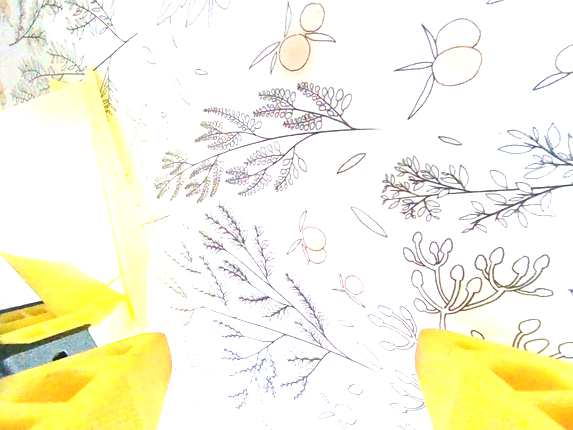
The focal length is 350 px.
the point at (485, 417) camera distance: 63mm
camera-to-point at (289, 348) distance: 141mm
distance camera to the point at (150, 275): 189mm
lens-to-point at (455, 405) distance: 74mm
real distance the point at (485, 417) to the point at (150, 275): 168mm
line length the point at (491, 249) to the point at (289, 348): 86mm
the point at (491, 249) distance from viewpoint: 89mm
